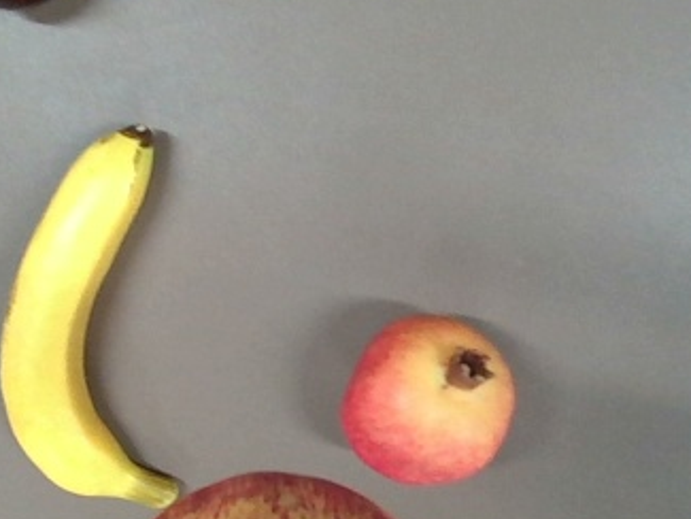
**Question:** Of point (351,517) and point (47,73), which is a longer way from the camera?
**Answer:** Farther: point (47,73)

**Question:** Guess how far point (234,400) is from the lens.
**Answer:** The depth is 16.6 inches.

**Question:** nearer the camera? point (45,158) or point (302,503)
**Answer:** It's point (302,503).

